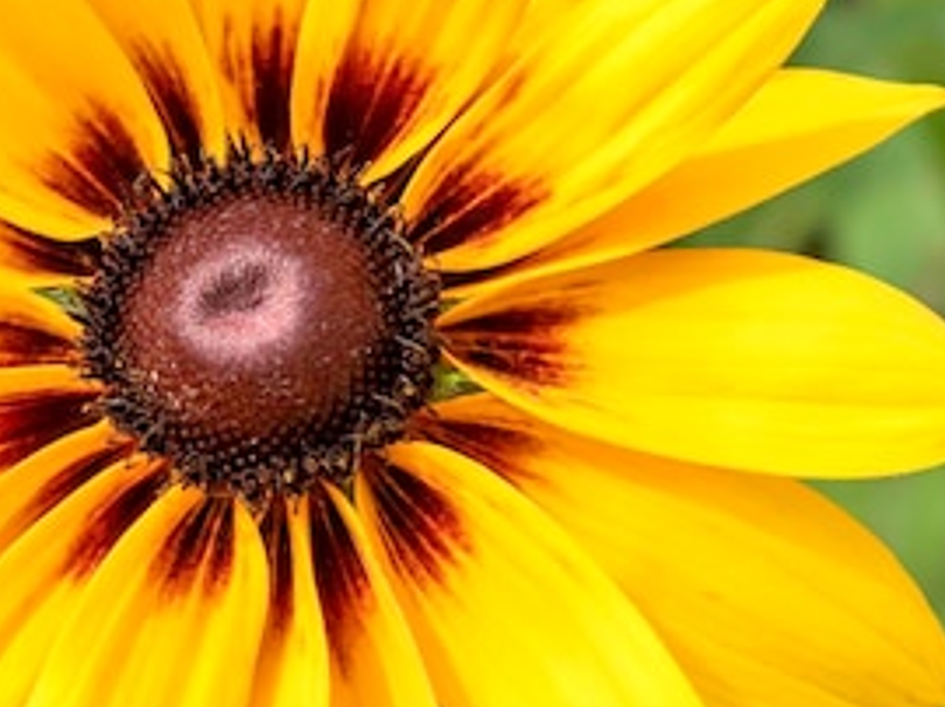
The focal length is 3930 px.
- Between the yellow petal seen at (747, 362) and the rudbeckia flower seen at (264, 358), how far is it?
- 3.2 cm
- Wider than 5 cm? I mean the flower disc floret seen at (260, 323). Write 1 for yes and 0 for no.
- 0
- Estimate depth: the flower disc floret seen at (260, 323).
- 23.9 cm
